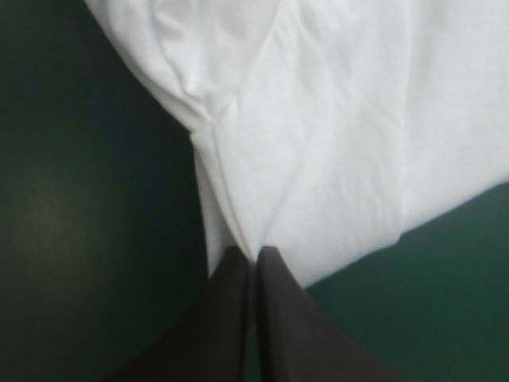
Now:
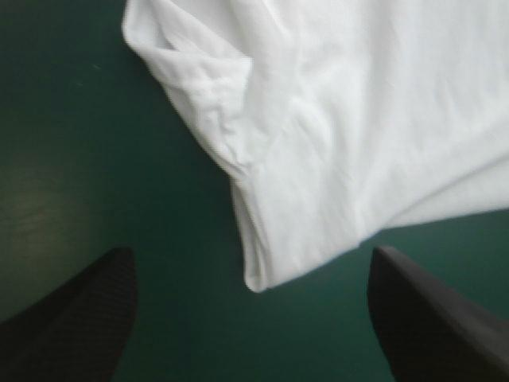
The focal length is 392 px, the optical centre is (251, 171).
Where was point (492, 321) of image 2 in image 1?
on the gripper
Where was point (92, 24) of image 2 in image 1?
out of view
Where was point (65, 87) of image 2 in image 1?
out of view
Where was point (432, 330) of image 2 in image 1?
on the gripper
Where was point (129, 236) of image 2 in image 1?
out of view
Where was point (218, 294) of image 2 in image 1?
out of view
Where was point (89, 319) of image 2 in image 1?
on the gripper
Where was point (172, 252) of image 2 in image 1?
out of view
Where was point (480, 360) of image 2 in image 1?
on the gripper
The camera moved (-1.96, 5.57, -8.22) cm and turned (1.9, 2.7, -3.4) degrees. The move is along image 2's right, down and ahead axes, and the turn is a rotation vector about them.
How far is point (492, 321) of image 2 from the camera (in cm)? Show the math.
Match in image 1: it moves with the camera, so can't triangulate
Depth by eye ≈ 7.8 cm
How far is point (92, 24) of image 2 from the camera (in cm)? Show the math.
Match in image 1: out of view, so can't triangulate
Depth by eye ≈ 21.5 cm
